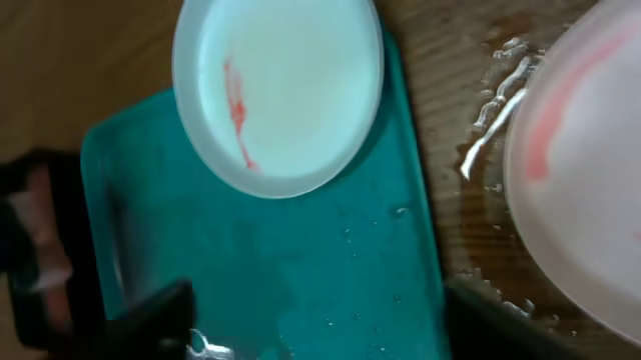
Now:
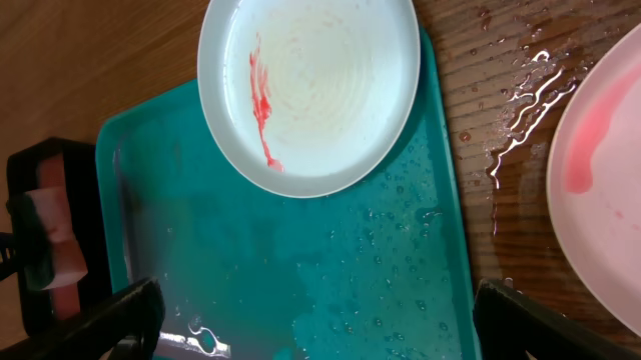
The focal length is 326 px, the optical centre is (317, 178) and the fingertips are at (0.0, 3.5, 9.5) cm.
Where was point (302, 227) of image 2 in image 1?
[281, 227]
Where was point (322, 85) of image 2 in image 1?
[294, 88]
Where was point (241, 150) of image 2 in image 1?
[220, 153]
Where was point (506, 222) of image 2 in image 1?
[472, 214]
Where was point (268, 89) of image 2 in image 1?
[244, 94]
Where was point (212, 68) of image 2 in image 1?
[188, 74]
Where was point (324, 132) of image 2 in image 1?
[298, 133]
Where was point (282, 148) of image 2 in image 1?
[260, 150]
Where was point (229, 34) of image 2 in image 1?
[203, 42]
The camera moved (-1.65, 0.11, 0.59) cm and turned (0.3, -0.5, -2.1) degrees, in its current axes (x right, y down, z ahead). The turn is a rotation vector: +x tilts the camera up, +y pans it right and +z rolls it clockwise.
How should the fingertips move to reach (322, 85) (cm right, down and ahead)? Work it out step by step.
Match in image 1: (294, 88)
Lens distortion: small
Corrected for the turn = (294, 88) rotated by (-0.3, 0.5, 2.1) degrees = (300, 89)
Parallax in x = 300 - 322 = -22 px
Pixels from centre = 300 - 317 = -17 px
Depth = (focal length × move right - pixels from centre × move ahead) / parallax = (326 × (-1.65) - (-17) × 0.59) / (-22) = (-537.9 - (-10.03)) / (-22) = -527.87 / (-22) = 24.0 cm
Right of the camera = (x - centre x) × depth / focal length = (322 - 317) × 24.0 / 326 = 0.4 cm
Down from the camera = (y - centre y) × depth / focal length = (85 - 178) × 24.0 / 326 = -6.8 cm
Offset = (right, down, depth) - fingertips = (0.4, -6.8, 24.0) - (0.0, 3.5, 9.5) = (0.4, -10.3, 14.5) cm
Would closing now pinch that exact spot? no
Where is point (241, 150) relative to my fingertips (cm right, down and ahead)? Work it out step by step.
Match in image 1: (220, 153)
Lens distortion: small
Corrected for the turn = (220, 153) rotated by (-0.3, 0.5, 2.1) degrees = (224, 151)
Parallax in x = 224 - 241 = -17 px
Pixels from centre = 224 - 317 = -93 px
Depth = (focal length × move right - pixels from centre × move ahead) / parallax = (326 × (-1.65) - (-93) × 0.59) / (-17) = (-537.9 - (-54.87)) / (-17) = -483.03 / (-17) = 28.4 cm
Right of the camera = (x - centre x) × depth / focal length = (241 - 317) × 28.4 / 326 = -6.6 cm
Down from the camera = (y - centre y) × depth / focal length = (150 - 178) × 28.4 / 326 = -2.4 cm
Offset = (right, down, depth) - fingertips = (-6.6, -2.4, 28.4) - (0.0, 3.5, 9.5) = (-6.6, -5.9, 18.9) cm
Would closing now pinch that exact spot? no
